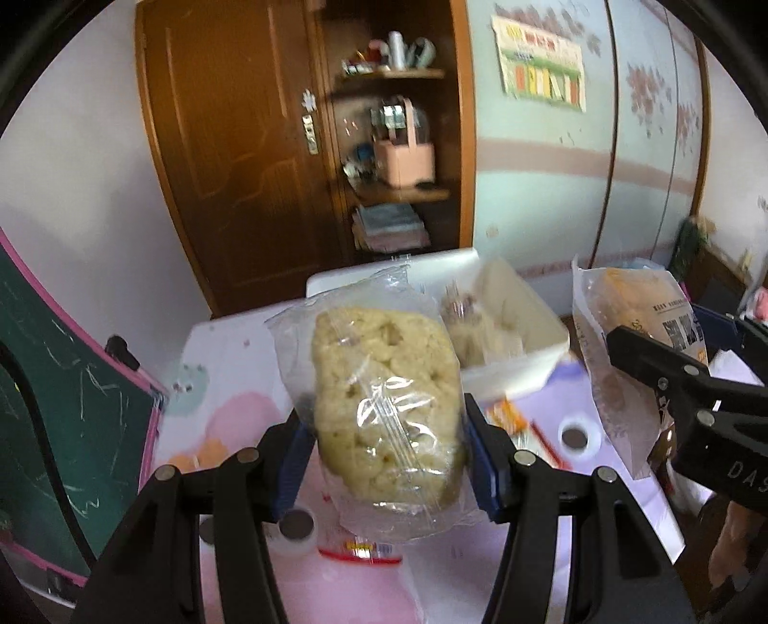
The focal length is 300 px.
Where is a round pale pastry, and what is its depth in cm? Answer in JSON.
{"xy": [388, 384], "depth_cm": 9.8}
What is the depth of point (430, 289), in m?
0.515
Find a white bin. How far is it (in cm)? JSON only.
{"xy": [494, 282], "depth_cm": 48.1}
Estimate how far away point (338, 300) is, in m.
0.115
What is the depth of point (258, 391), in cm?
40.9
